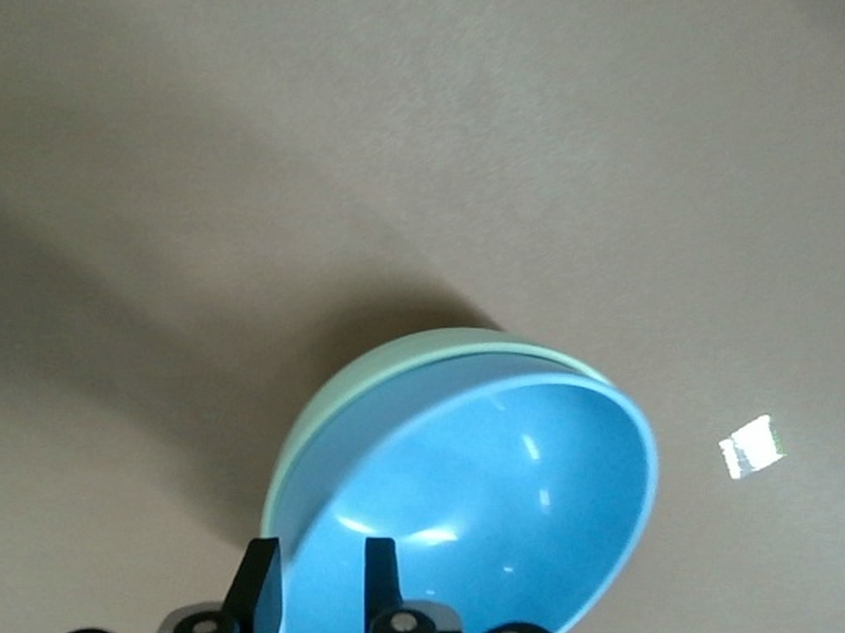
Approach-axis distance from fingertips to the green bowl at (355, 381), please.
3.2 centimeters.
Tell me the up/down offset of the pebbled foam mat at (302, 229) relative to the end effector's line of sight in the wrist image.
There isn't a pebbled foam mat in this view.
